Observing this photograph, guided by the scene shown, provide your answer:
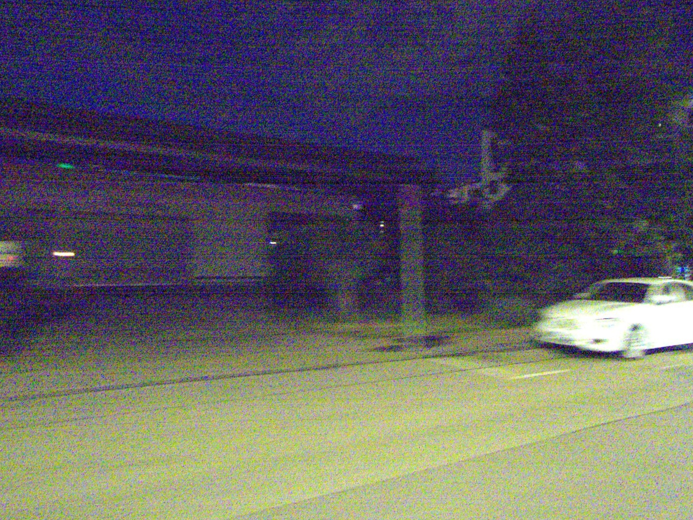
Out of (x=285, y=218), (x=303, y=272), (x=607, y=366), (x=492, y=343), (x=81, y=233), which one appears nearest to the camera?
(x=607, y=366)

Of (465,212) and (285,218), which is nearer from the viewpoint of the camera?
(285,218)

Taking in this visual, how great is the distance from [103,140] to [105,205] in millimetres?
4069

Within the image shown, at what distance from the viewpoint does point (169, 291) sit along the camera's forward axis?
606 inches

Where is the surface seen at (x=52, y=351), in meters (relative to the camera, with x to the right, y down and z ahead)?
(-4.49, 1.34, 7.40)

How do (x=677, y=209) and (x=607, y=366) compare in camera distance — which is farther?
(x=677, y=209)

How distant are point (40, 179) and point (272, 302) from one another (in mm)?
9706

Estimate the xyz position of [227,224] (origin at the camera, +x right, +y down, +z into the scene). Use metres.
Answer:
(-4.84, -1.40, 19.54)

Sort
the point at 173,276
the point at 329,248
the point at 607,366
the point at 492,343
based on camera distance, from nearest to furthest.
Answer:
the point at 607,366, the point at 492,343, the point at 329,248, the point at 173,276

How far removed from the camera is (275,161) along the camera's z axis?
16487mm

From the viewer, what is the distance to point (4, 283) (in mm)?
8925

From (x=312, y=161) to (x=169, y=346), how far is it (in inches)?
413

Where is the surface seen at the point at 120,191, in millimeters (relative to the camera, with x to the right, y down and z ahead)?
(-8240, -2408, 17699)

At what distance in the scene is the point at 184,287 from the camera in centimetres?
1655

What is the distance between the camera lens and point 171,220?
1894cm

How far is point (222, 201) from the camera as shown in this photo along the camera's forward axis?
1942 cm

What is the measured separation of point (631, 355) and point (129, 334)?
8.96 meters

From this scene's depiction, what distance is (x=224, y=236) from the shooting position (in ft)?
63.9

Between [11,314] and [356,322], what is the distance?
7034 mm

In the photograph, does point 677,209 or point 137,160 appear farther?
point 137,160

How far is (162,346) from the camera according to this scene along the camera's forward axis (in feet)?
26.0

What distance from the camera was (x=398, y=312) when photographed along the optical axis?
12411mm

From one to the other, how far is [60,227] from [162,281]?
3.83m
